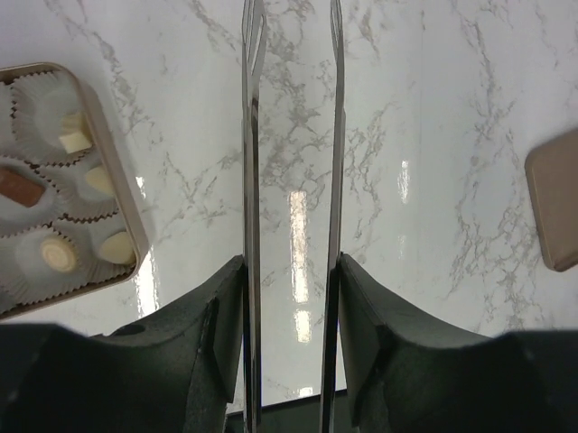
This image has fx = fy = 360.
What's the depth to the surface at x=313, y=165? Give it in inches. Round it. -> ~15in
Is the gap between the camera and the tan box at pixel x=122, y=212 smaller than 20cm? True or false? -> false
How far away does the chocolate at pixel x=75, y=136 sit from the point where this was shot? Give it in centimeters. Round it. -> ~29cm
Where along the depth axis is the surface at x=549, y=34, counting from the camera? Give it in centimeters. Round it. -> ~45cm
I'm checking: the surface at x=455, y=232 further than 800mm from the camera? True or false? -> false
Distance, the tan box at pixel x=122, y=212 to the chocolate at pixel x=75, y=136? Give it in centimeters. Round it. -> ~8cm
